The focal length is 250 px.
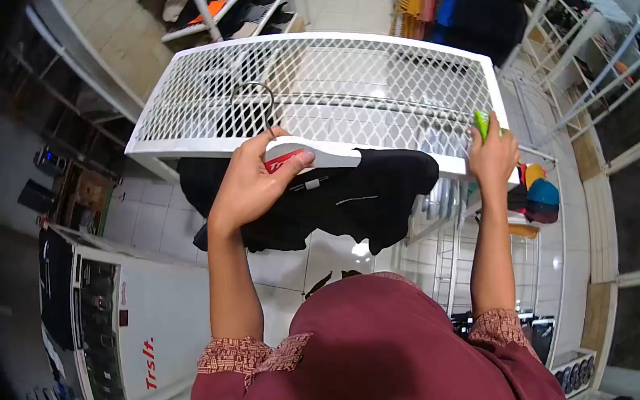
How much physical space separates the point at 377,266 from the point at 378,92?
0.992m

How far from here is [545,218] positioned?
2.445ft

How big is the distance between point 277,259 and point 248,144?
1232 mm

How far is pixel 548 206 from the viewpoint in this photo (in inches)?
29.28

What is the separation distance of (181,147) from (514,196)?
117.9 centimetres

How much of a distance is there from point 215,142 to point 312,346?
1.384 ft

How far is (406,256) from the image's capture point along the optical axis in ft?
4.531

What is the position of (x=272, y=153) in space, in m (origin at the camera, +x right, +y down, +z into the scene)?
(-0.056, -0.054, 0.289)

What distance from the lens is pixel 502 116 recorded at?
427mm

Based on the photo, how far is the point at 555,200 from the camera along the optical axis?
0.727m

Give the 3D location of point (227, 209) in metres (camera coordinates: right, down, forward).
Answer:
(-0.103, 0.010, 0.262)

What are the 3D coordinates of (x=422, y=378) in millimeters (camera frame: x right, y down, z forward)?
(92, 168, 174)

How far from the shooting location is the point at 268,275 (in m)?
1.406

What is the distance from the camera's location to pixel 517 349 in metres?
0.194

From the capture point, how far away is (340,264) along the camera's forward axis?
4.537 feet

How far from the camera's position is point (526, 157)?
4.561 ft
